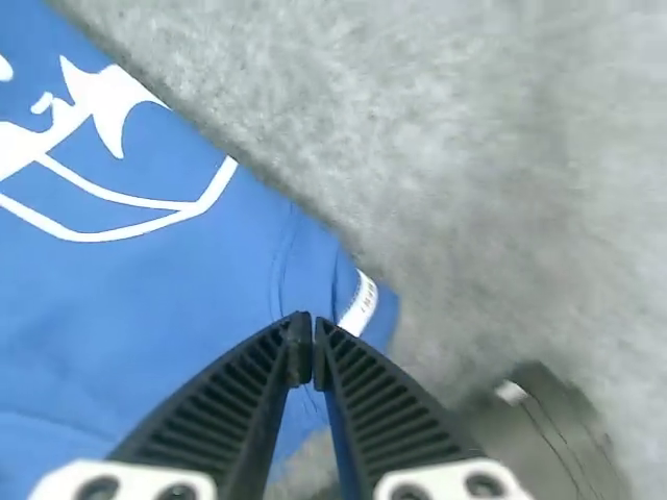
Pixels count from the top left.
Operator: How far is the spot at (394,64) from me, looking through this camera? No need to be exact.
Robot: 8 inches
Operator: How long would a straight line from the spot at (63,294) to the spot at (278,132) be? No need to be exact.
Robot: 4 inches
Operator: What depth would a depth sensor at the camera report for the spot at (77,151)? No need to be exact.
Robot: 7 inches
